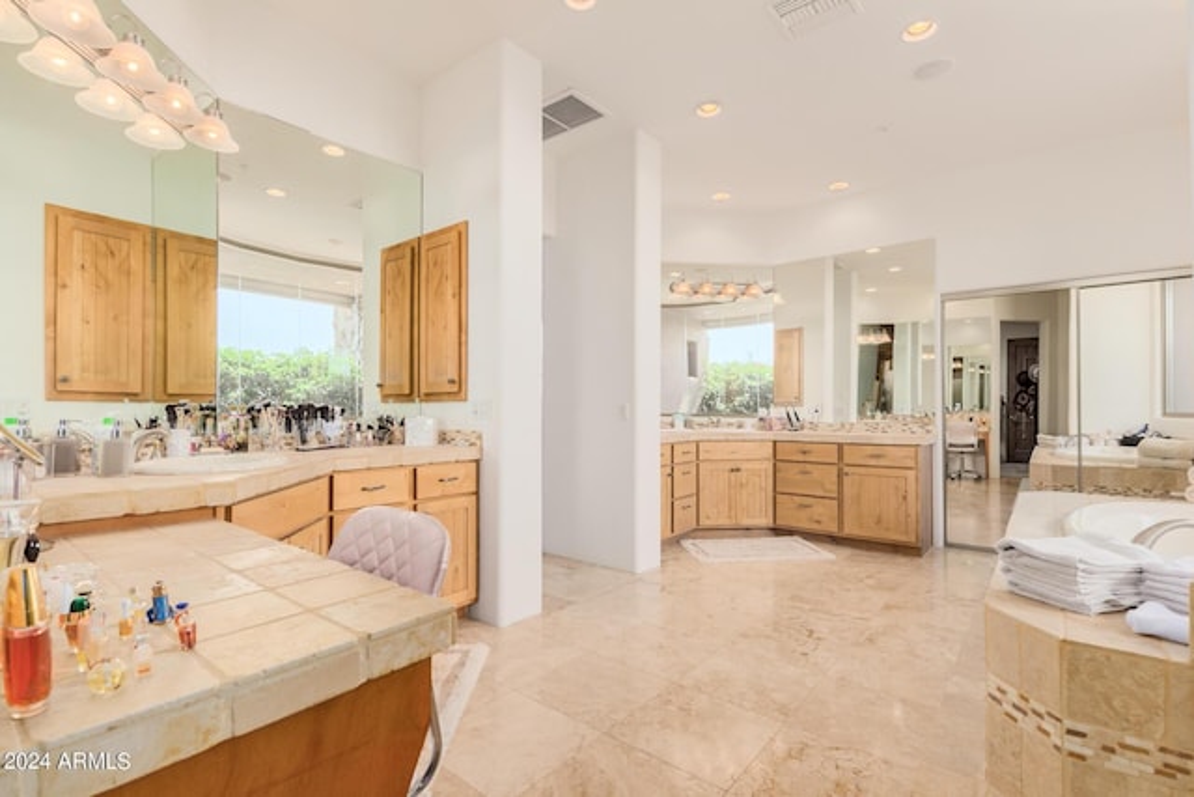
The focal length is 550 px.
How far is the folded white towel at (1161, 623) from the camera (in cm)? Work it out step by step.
Opposite edges: (1125, 614), (1189, 629)
Real size ≈ 14.3 cm
Size in the image = √((1189 - 1125)² + (629 - 614)²) = 66 px
Distance from the camera = focal length · real size / size in the image = 550 · 14.3 / 66 = 119.2 cm
